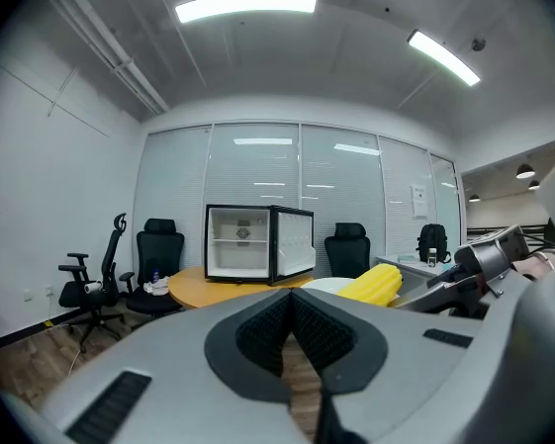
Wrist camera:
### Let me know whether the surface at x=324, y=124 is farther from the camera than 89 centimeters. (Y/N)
Y

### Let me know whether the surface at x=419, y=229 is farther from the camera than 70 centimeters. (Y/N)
Y

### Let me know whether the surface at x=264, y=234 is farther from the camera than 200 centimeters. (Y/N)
N

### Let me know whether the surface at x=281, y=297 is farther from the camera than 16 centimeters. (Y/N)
N

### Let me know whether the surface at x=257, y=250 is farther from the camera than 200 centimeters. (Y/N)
N

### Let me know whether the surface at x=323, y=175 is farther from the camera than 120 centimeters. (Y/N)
Y

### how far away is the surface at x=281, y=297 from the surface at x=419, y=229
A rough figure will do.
approx. 246 centimeters

